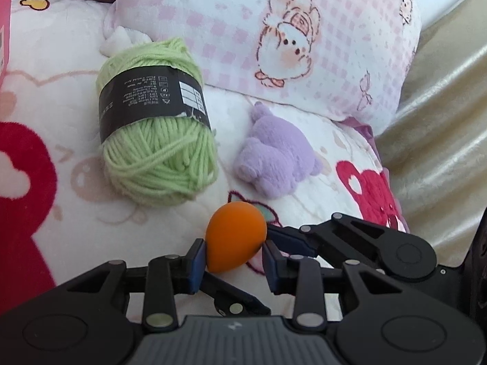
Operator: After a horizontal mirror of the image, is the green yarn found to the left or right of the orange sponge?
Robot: right
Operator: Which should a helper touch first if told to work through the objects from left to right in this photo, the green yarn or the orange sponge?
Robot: the green yarn
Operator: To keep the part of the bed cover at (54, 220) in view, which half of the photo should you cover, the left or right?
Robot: right
